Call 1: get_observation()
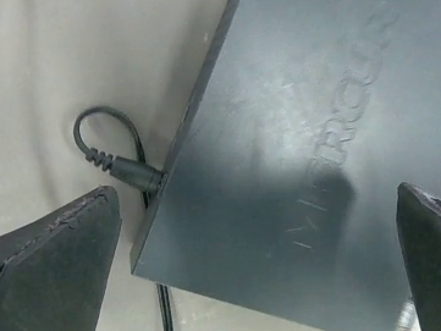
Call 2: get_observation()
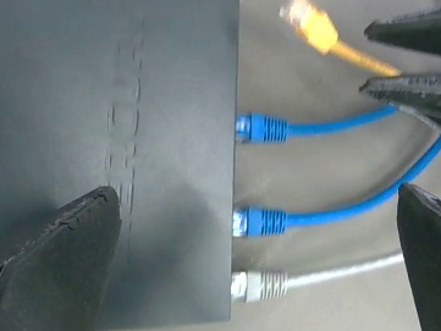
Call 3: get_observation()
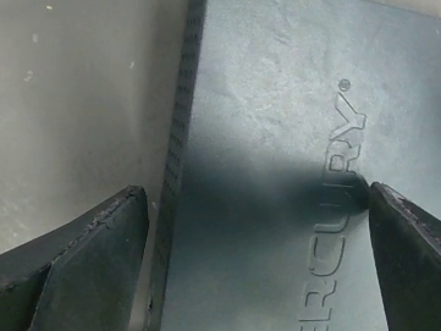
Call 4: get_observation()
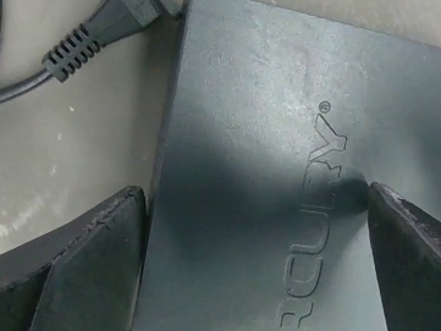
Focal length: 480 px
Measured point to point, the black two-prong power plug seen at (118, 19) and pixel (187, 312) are 3 in apart.
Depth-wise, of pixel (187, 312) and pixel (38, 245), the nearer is pixel (38, 245).
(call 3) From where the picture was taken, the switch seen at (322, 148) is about 6 in away.
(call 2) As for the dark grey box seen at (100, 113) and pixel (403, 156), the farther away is pixel (403, 156).
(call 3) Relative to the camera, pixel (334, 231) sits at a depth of 6 in.
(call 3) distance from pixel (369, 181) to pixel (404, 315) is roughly 2 in
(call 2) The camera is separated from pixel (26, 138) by 7 in.
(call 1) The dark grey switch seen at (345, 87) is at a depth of 6 in.
